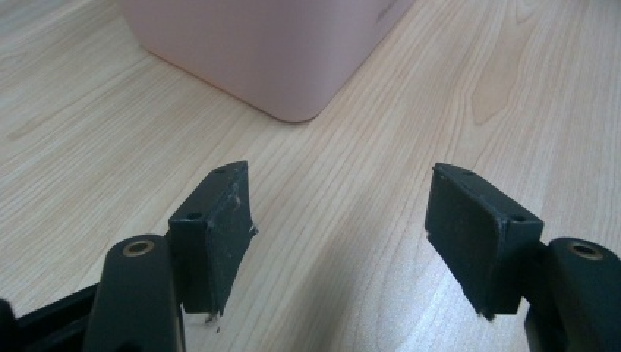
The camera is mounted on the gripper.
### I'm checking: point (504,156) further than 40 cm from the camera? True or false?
false

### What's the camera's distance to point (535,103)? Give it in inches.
Looks like 8.4 in.

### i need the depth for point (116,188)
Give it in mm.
Depth: 168 mm.

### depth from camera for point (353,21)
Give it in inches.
6.2 in.

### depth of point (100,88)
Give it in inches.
Depth: 8.0 in.

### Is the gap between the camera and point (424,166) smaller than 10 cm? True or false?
false

